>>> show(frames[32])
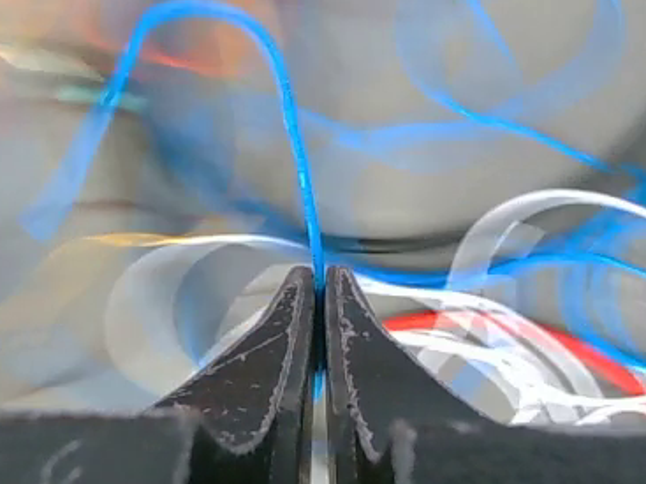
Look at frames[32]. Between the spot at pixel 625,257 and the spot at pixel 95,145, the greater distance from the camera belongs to the spot at pixel 95,145.
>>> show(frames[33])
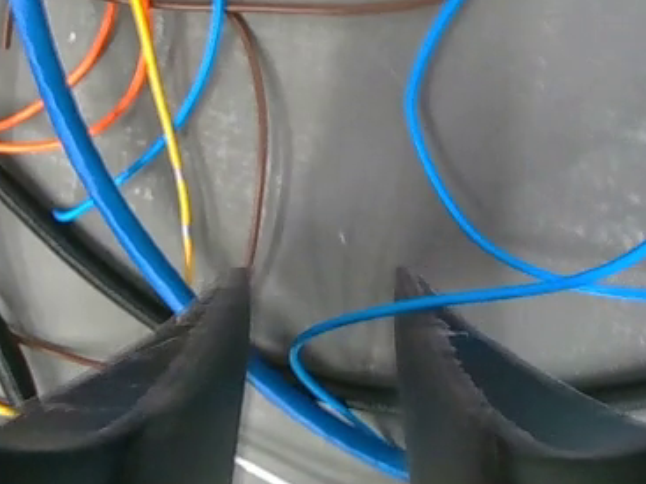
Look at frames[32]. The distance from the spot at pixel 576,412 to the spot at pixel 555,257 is 6.6 centimeters.
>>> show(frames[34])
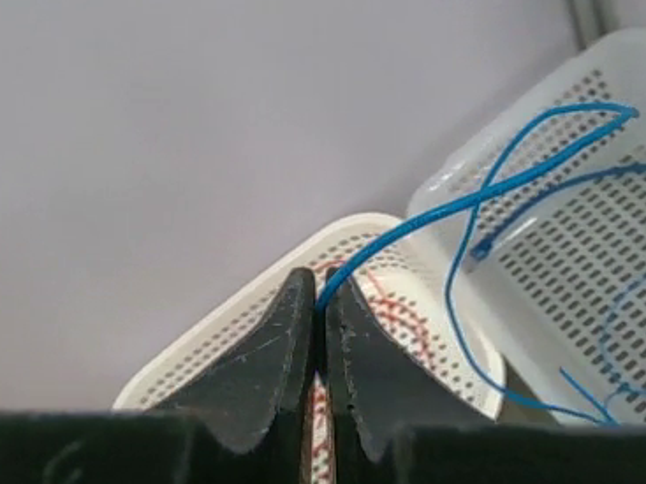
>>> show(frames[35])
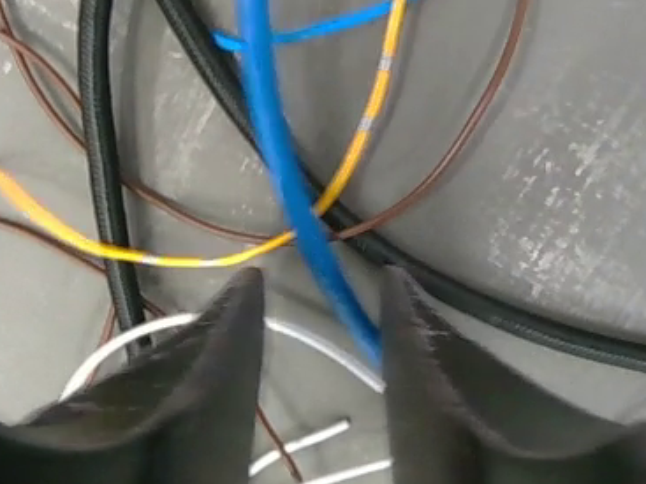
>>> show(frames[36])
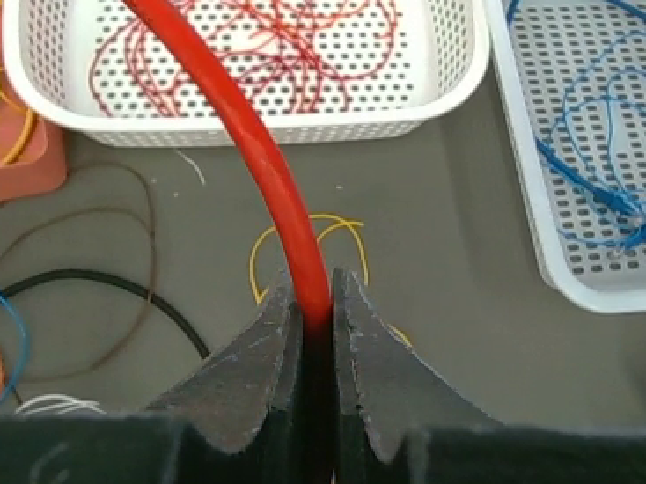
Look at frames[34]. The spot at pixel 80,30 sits 42.4 centimeters from the camera.
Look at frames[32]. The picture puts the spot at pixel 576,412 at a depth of 29.4 centimeters.
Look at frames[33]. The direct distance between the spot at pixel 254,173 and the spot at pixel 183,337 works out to 6.0 centimeters.
